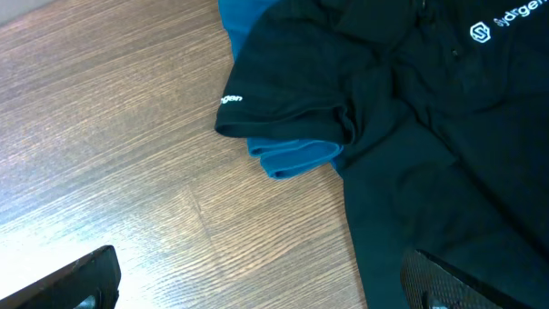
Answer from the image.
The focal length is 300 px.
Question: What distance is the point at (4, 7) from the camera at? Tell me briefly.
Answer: It's about 0.325 metres away.

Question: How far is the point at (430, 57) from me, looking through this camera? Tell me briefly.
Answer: Depth: 0.297 metres.

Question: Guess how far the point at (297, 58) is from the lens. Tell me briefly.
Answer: Somewhere near 0.302 metres.

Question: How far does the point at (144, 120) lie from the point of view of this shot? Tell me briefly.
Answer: Its depth is about 0.306 metres.

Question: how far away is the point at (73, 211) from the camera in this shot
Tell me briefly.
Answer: Looks like 0.281 metres.

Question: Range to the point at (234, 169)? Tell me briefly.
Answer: Approximately 0.291 metres.

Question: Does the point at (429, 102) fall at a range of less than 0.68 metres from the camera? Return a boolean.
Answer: True

